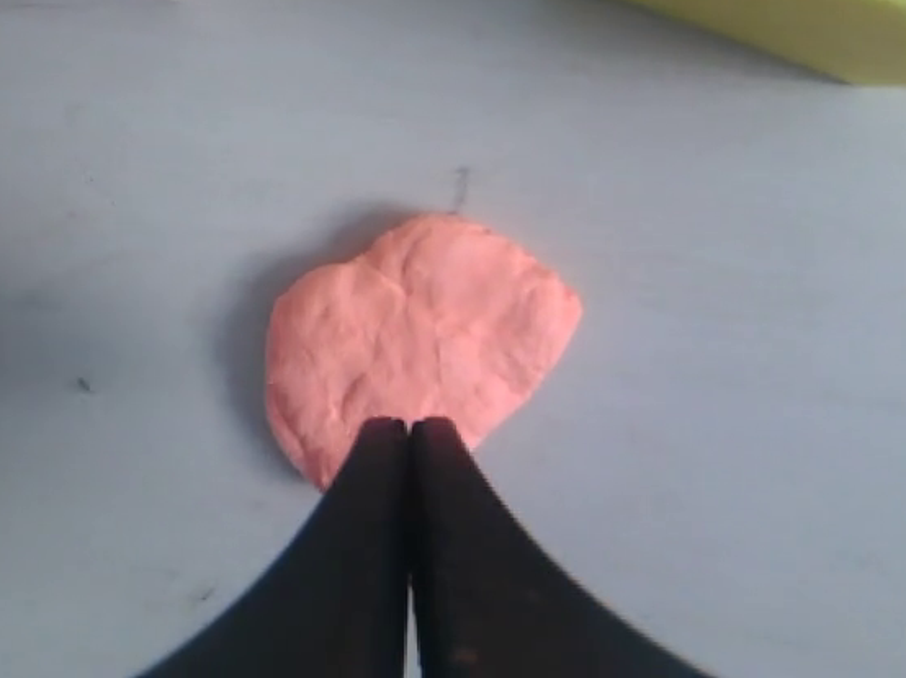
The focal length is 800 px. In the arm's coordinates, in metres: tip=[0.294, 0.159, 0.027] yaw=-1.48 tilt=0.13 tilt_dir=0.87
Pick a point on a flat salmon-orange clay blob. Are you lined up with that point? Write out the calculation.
Flat salmon-orange clay blob: at (430, 329)
Spot straight below the gripper: (423, 386)
Offset right in the image ≈ 0.001 m
Offset up in the image ≈ 0.011 m
Image right, in the arm's axes = (cos(yaw), sin(yaw)) = (cos(-1.48), sin(-1.48)) = (0.091, -0.996)
Image up, in the arm's axes = (-sin(yaw), cos(yaw)) = (0.996, 0.091)
Move = offset right * image right + offset up * image up = 0.001 * (0.091, -0.996) + 0.011 * (0.996, 0.091) = (0.011, 0.000) m
New position = tip + move = (0.294, 0.159) + (0.011, 0.000) = (0.305, 0.159) m
Length of the move = sqrt(0.011^2 + 0.000^2) = 0.011 m
Lined up (within 0.02 m)? 0.011 < 0.02, so yes
